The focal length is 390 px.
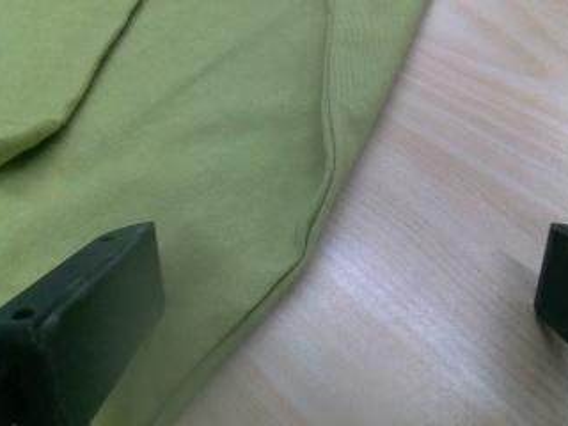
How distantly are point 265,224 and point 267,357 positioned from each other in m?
0.03

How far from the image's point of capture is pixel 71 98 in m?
0.12

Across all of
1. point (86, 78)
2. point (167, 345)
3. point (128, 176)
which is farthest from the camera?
point (86, 78)

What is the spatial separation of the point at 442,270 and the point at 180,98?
0.09 metres

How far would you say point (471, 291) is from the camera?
0.10 m

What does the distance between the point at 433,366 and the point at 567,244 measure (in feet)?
0.13

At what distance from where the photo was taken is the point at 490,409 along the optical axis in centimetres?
8.4

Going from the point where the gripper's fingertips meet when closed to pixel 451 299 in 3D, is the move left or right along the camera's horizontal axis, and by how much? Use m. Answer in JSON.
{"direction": "right", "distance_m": 0.026}

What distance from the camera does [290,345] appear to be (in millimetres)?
95

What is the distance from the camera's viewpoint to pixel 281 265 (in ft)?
0.32

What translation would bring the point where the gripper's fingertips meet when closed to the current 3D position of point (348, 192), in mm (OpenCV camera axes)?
(2, -12, 2)

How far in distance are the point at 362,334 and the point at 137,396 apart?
0.05 m

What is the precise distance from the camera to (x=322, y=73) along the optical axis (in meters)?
0.12

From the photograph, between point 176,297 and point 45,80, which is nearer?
point 176,297

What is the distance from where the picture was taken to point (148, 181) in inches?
4.11

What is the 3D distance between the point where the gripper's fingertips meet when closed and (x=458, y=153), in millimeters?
45

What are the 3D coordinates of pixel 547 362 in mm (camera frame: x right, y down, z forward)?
(63, 36, 88)

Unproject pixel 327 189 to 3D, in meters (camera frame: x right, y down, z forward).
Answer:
(0.013, -0.007, 0.110)

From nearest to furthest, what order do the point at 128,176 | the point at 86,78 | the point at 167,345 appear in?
1. the point at 167,345
2. the point at 128,176
3. the point at 86,78

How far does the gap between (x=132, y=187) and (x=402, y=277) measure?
0.07 m

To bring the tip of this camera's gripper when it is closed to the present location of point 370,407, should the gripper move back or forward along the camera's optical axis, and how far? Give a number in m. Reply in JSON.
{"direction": "back", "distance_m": 0.024}

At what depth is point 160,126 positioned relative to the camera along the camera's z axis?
115 mm

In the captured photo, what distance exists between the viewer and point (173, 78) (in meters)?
0.13

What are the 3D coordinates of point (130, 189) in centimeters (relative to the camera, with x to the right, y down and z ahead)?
(-4.0, -0.6, 10.4)

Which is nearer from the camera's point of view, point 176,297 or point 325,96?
point 176,297

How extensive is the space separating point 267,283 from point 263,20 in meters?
0.10
